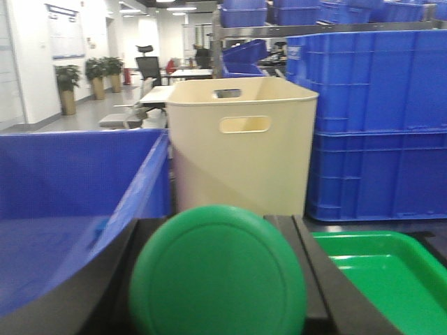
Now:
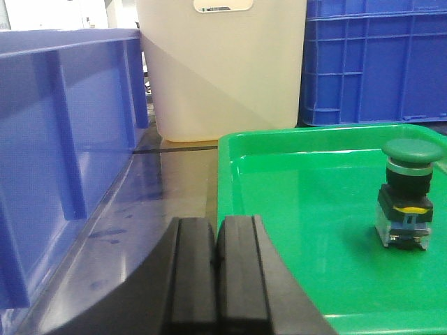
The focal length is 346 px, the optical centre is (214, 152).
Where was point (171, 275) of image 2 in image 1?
on the gripper
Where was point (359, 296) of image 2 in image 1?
out of view
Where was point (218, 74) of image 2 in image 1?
[237, 180]
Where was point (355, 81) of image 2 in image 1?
[354, 184]
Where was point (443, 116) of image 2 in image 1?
[431, 214]
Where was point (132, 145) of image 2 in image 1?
hidden
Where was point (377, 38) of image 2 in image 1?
[374, 150]
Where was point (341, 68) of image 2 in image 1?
[342, 173]
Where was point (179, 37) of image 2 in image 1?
[205, 151]
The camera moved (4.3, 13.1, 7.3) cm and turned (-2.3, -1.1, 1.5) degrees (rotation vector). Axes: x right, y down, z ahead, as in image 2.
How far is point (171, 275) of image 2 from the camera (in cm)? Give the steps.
Same point in image 1: it moves with the camera, so can't triangulate
Depth ≈ 8.0 cm
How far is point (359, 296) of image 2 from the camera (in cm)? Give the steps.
Same point in image 1: out of view, so can't triangulate
Depth ≈ 22.0 cm
